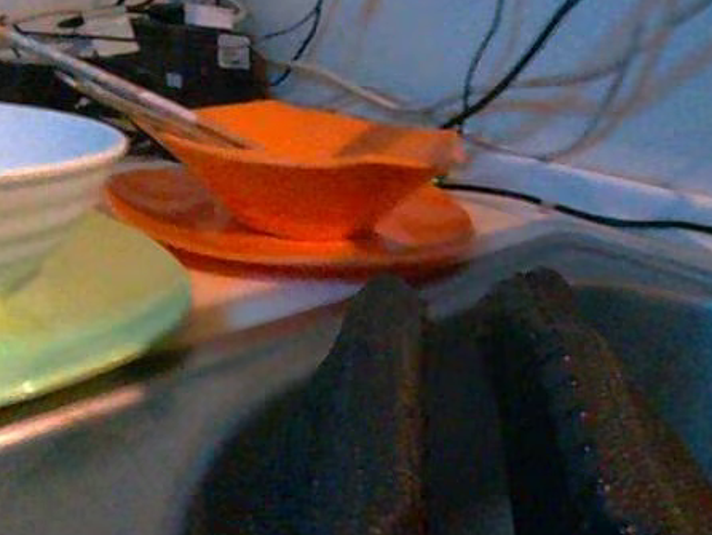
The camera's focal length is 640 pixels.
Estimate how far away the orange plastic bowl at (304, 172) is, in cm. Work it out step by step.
Actual size ~ 12.3 cm
Edges: (170, 149), (412, 192)
Apparent size = sqrt((412 - 170)**2 + (192 - 149)**2) = 246 px
Distance from the camera = focal length * actual size / apparent size = 640 * 12.3 / 246 = 32.0 cm
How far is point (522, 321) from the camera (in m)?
0.088
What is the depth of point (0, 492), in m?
0.155
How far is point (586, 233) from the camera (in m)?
0.422
